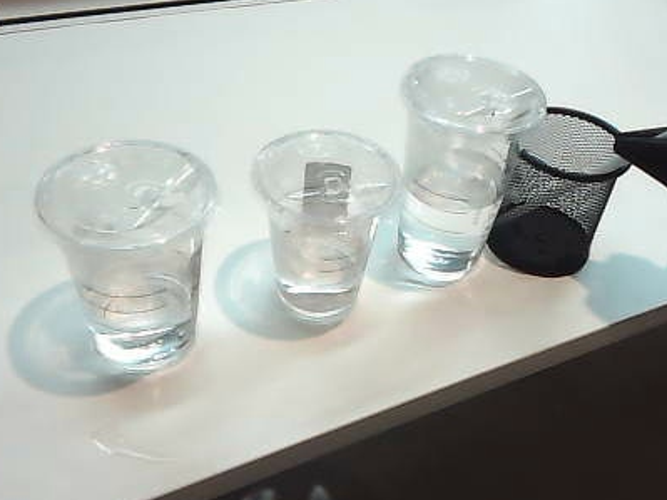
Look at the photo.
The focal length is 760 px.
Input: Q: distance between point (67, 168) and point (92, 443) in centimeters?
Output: 16.0cm.
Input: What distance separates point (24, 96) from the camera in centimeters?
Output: 70.1cm.
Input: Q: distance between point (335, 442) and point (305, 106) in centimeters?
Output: 36.3cm.
